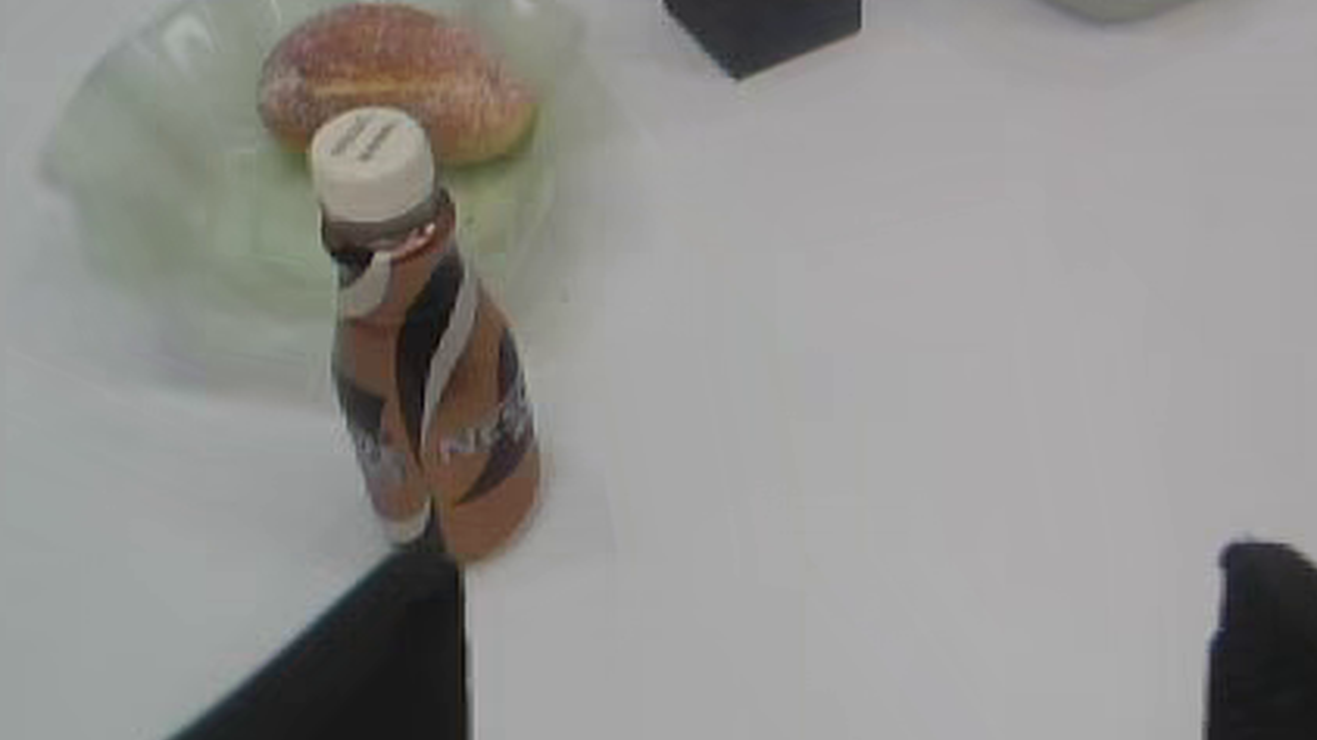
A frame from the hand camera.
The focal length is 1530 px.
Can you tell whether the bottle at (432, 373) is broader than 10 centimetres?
No
